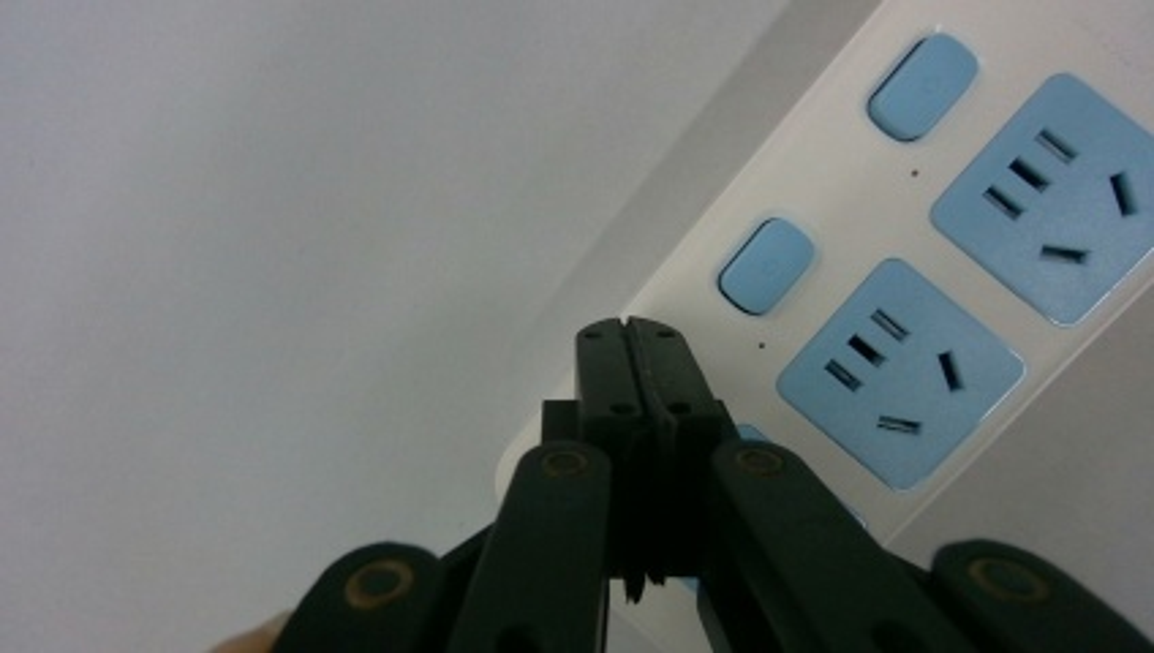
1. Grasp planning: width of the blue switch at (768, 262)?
~0.5 in
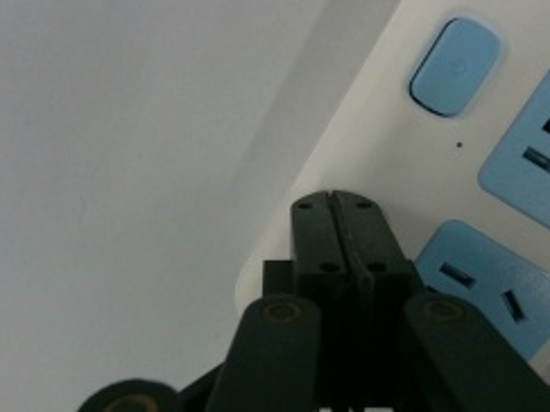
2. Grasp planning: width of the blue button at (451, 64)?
~0.5 in
